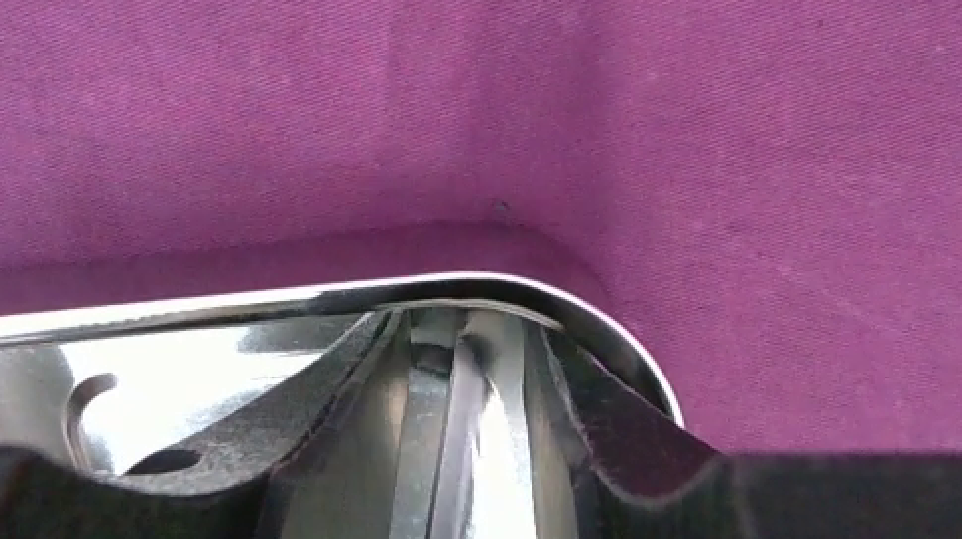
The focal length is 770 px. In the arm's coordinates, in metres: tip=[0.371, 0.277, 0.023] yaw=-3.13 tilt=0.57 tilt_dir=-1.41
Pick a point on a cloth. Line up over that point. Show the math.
Cloth: pixel (770, 28)
Going straight down, the gripper lands at: (464, 322)
Offset right in the image ≈ 0.052 m
Offset up in the image ≈ 0.055 m
Image right, in the arm's axes = (cos(yaw), sin(yaw)) = (cos(-3.13), sin(-3.13)) = (-1.000, -0.012)
Image up, in the arm's axes = (-sin(yaw), cos(yaw)) = (0.012, -1.000)
Move = offset right · image right + offset up · image up = 0.052 · (-1.000, -0.012) + 0.055 · (0.012, -1.000) = (-0.051, -0.056) m
Target = tip + move = (0.371, 0.277) + (-0.051, -0.056) = (0.320, 0.221) m
Length of the move = √((-0.051)² + (-0.056)²) = 0.076 m
Lined up before the move (within 0.02 m)? 0.076 ≥ 0.02, so no
